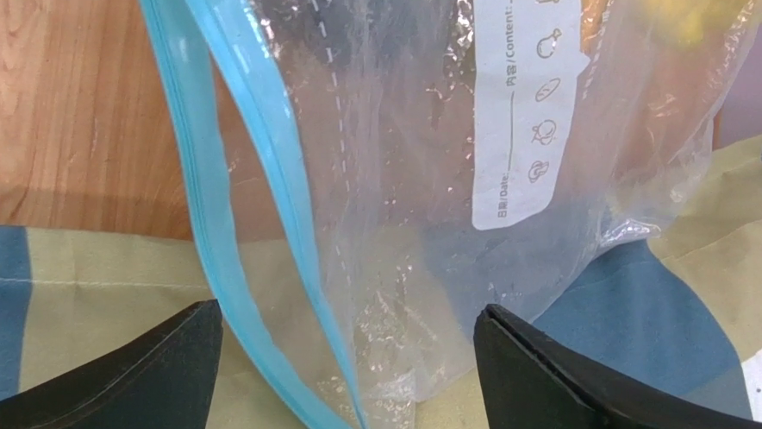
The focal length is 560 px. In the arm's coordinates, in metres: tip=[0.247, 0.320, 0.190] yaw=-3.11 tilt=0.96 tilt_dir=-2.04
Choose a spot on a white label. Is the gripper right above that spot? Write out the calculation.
White label: at (531, 60)
Where the gripper would land: (206, 280)
Gap right in the image ≈ 0.083 m
Gap up in the image ≈ 0.079 m
Image right, in the arm's axes = (cos(yaw), sin(yaw)) = (cos(-3.11), sin(-3.11)) = (-1.000, -0.032)
Image up, in the arm's axes = (-sin(yaw), cos(yaw)) = (0.032, -1.000)
Move = gap right × image right + gap up × image up = 0.083 × (-1.000, -0.032) + 0.079 × (0.032, -1.000) = (-0.080, -0.082) m
Target = tip + move = (0.247, 0.320) + (-0.080, -0.082) = (0.167, 0.238) m
Length of the move = √((-0.080)² + (-0.082)²) = 0.115 m
Lined up (within 0.02 m)? 0.115 ≥ 0.02, so no
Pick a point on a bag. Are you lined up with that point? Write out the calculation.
Bag: at (451, 132)
Where the gripper would land: (206, 280)
Gap right in the image ≈ 0.063 m
Gap up in the image ≈ 0.056 m
Image right, in the arm's axes = (cos(yaw), sin(yaw)) = (cos(-3.11), sin(-3.11)) = (-1.000, -0.032)
Image up, in the arm's axes = (-sin(yaw), cos(yaw)) = (0.032, -1.000)
Move = gap right × image right + gap up × image up = 0.063 × (-1.000, -0.032) + 0.056 × (0.032, -1.000) = (-0.061, -0.058) m
Target = tip + move = (0.247, 0.320) + (-0.061, -0.058) = (0.186, 0.262) m
Length of the move = √((-0.061)² + (-0.058)²) = 0.084 m
Lined up (within 0.02 m)? 0.084 ≥ 0.02, so no
